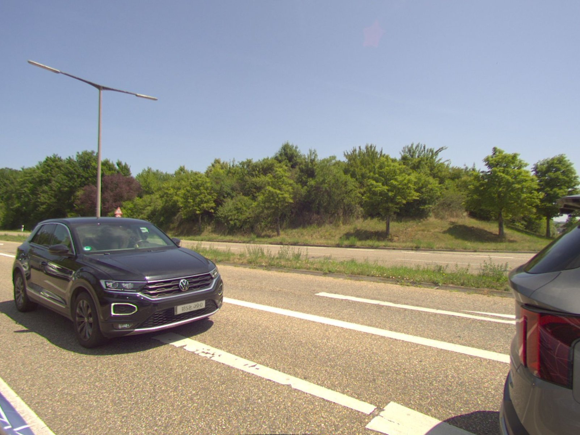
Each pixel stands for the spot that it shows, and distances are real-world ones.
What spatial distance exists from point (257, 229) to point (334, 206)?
7436mm

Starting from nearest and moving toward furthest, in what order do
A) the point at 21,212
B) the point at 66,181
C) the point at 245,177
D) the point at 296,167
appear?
the point at 245,177, the point at 296,167, the point at 66,181, the point at 21,212

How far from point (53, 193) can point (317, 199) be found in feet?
168

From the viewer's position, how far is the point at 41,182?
6284 centimetres

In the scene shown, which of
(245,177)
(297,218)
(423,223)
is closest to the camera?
(423,223)

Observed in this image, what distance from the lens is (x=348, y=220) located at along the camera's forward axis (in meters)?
32.4

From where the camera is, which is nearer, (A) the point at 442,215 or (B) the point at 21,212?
(A) the point at 442,215

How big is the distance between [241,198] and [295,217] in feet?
21.6

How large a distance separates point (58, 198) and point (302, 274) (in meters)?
60.5

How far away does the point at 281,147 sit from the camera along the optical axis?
4446cm

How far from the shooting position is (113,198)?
5017 cm

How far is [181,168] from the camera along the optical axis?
203 feet

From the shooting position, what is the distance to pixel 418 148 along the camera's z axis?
135 feet

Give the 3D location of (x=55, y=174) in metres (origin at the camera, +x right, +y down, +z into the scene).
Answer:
(-41.12, -7.38, 62.21)

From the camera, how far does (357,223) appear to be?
31.8m

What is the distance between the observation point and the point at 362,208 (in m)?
33.8

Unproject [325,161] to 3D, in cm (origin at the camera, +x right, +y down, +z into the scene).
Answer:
(320, -485, 3263)

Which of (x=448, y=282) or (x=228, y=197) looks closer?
(x=448, y=282)

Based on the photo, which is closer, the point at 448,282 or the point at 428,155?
the point at 448,282

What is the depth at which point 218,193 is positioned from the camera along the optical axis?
3787 cm

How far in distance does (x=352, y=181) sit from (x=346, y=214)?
3231 mm

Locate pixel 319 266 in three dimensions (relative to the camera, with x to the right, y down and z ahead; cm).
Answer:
(82, 133, 1008)

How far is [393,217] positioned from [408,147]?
12.7m
